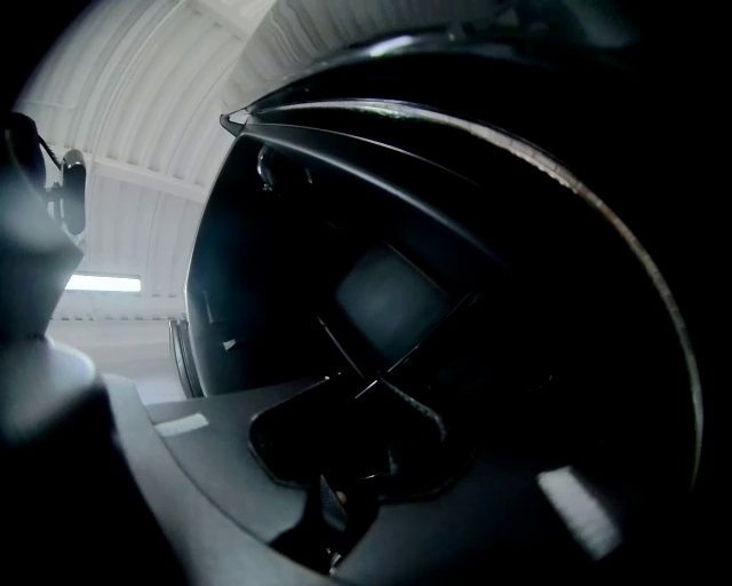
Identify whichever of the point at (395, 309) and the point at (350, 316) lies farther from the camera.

The point at (350, 316) is further.

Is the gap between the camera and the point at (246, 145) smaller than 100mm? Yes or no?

No

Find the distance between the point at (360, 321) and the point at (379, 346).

Approximately 76mm.

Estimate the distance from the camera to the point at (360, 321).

The point at (360, 321) sits about 420mm away.

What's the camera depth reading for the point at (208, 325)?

Approximately 243mm.

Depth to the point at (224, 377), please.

Approximately 205mm.

